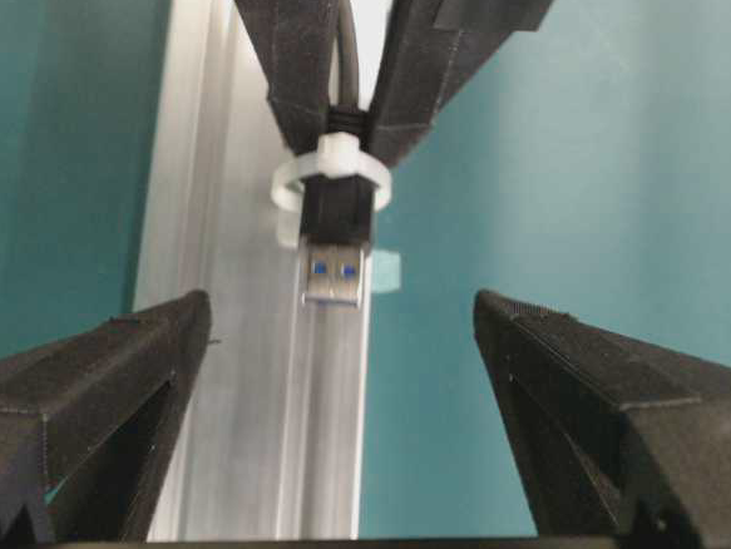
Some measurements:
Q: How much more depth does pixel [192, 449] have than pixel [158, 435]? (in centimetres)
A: 7.0 cm.
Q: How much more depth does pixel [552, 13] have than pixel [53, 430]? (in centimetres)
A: 17.2 cm.
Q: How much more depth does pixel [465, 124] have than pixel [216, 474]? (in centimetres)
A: 4.8 cm.
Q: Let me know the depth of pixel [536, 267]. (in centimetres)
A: 23.6 cm.
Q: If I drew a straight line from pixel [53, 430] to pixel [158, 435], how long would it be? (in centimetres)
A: 4.5 cm.
